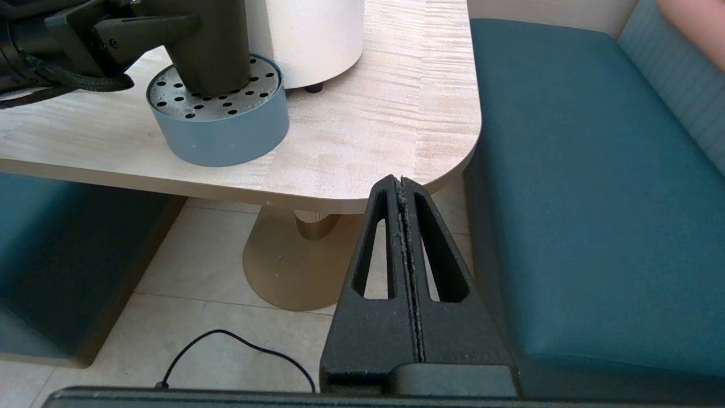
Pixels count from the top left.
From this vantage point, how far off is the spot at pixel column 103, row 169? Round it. It's about 33 centimetres away.
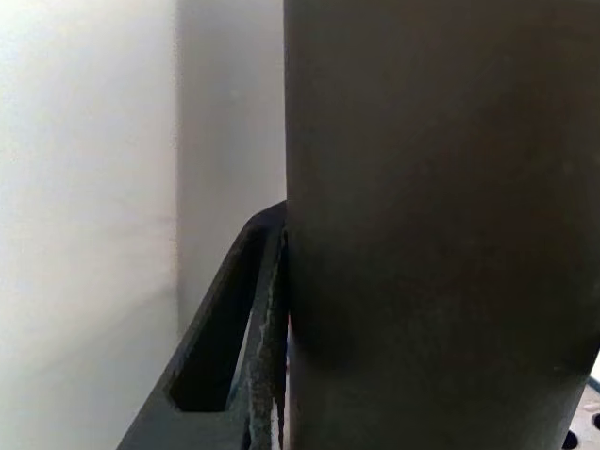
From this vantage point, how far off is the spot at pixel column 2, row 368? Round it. It's about 10 centimetres away.
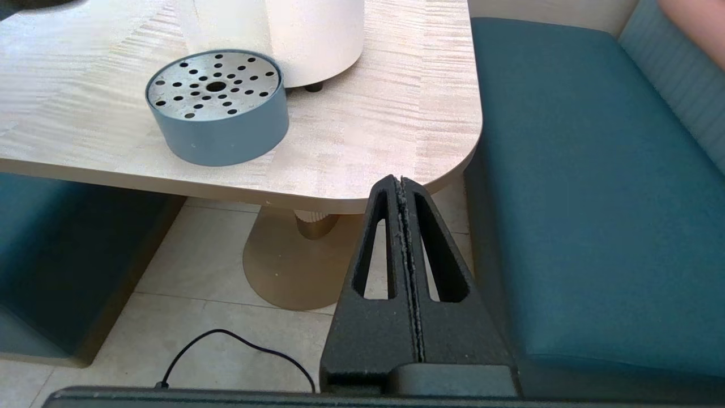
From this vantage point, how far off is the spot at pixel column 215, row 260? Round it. It's about 110 centimetres away.
